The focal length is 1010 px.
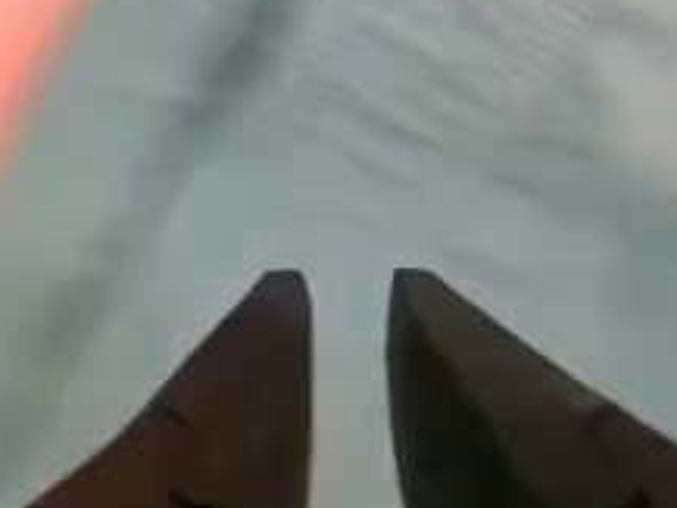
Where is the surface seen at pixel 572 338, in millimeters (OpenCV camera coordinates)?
(45, 16, 204)

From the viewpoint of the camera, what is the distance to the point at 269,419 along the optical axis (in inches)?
2.96

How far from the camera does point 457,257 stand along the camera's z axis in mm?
196

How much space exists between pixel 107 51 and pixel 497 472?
119 millimetres

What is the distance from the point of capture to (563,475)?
7.4 cm

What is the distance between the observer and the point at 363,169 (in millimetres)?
189

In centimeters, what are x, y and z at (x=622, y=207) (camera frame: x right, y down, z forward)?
(5.5, -1.0, 20.5)

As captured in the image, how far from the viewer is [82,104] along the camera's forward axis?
0.172 m

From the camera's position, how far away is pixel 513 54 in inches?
7.76

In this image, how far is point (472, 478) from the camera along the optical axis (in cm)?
8.5

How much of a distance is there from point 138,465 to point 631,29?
166mm

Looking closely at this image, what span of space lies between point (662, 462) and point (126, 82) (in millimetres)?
125

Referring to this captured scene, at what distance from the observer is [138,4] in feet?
0.572

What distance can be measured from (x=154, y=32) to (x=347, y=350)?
6.8cm

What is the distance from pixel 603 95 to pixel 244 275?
8.0 centimetres

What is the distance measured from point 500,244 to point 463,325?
103 mm

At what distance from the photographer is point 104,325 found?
176 mm

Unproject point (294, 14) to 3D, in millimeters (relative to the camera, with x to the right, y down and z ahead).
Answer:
(-8, -44, 183)
